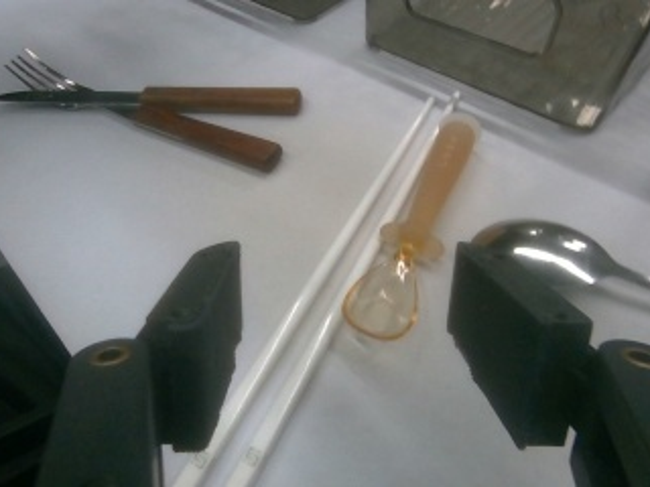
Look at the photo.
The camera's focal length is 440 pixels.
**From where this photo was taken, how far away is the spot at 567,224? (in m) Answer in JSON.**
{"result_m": 0.199}

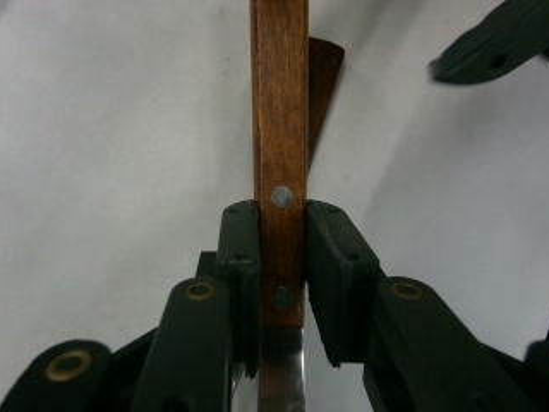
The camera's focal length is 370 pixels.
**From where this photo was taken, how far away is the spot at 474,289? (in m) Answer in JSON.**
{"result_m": 0.135}

